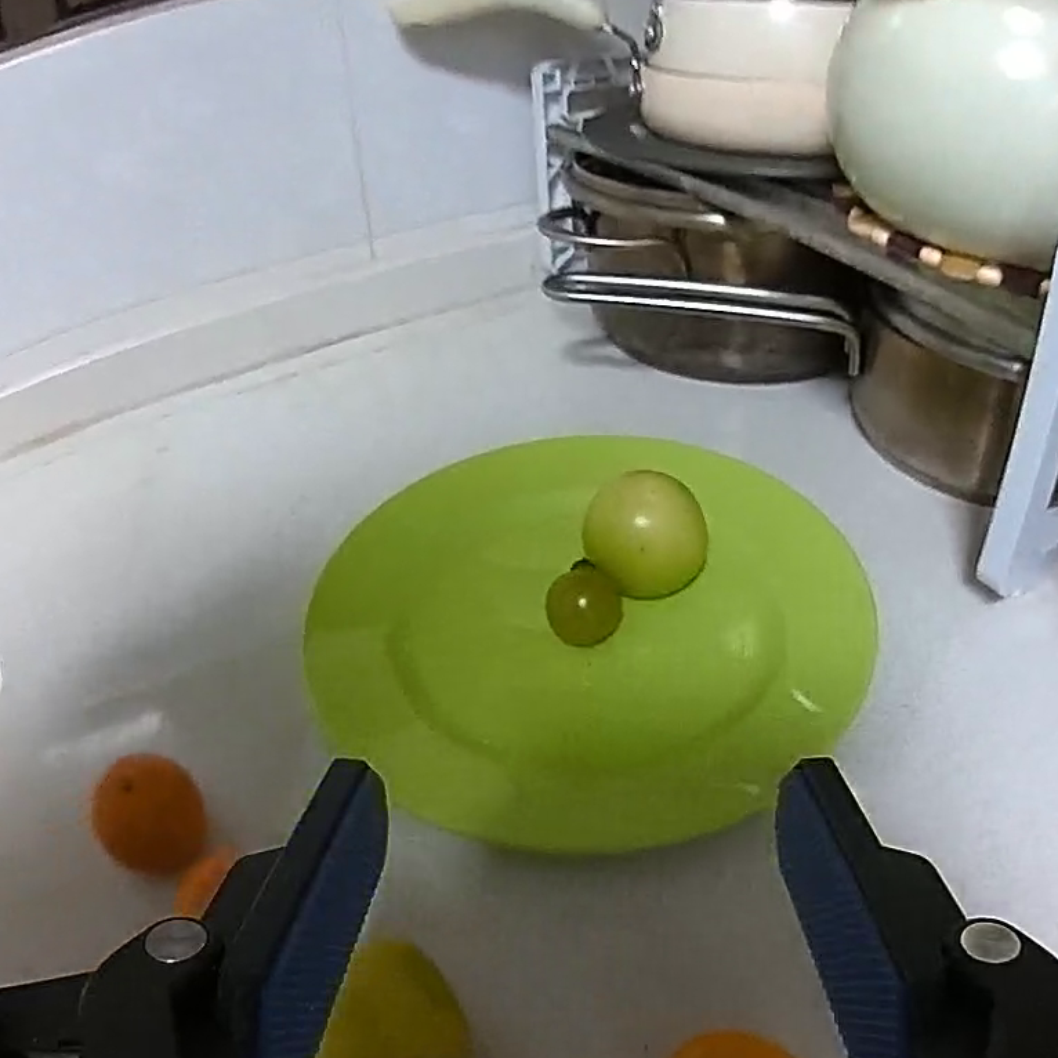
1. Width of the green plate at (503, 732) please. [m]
Somewhere near 0.215 m.
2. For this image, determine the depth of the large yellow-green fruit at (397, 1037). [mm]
It's roughly 179 mm from the lens.
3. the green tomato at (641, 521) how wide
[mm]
That'd be about 50 mm.
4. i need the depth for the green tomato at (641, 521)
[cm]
Approximately 32.7 cm.
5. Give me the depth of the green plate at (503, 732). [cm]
Estimated at 29.7 cm.
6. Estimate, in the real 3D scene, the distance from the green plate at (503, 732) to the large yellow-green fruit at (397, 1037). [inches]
That's roughly 5.1 in.
